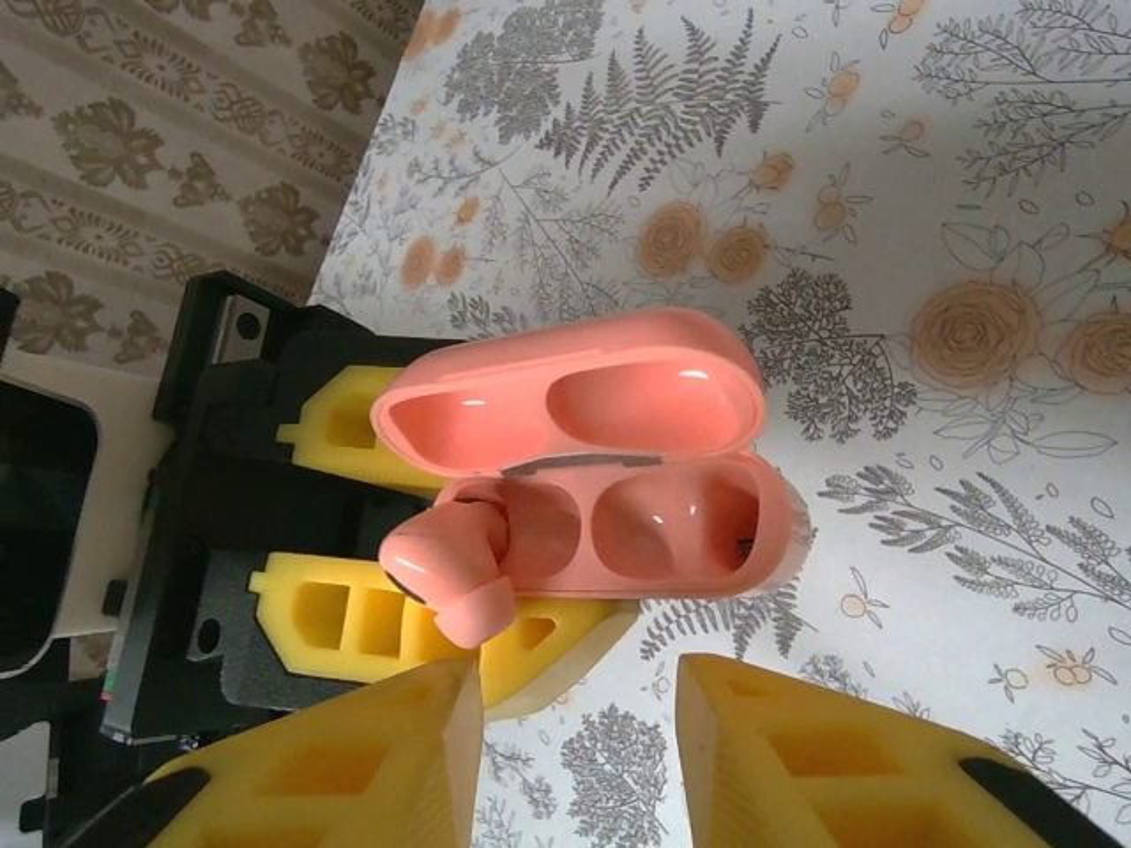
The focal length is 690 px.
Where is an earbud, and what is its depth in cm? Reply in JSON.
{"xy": [442, 555], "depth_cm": 9.8}
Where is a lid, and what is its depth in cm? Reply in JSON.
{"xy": [649, 380], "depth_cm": 9.7}
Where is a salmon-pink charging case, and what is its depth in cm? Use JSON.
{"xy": [591, 440], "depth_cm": 10.2}
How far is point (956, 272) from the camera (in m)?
0.247
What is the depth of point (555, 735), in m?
0.319
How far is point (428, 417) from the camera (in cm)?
10.7
